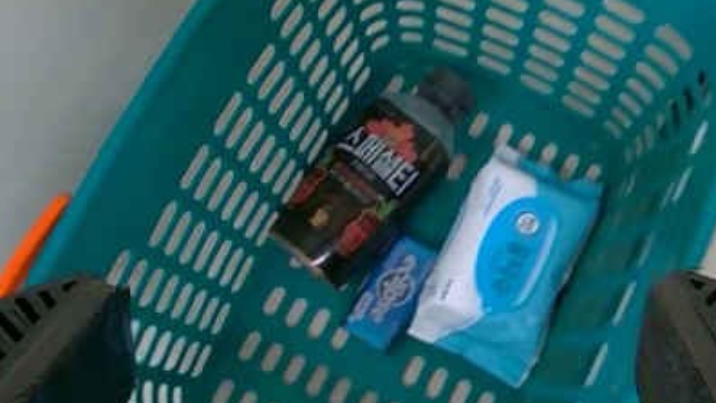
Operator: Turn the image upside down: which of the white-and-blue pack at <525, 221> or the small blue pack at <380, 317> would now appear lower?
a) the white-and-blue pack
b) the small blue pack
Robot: a
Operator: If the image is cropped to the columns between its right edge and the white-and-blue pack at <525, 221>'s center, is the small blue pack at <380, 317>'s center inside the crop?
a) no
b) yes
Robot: a
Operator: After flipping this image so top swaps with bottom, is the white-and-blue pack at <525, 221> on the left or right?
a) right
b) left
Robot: a
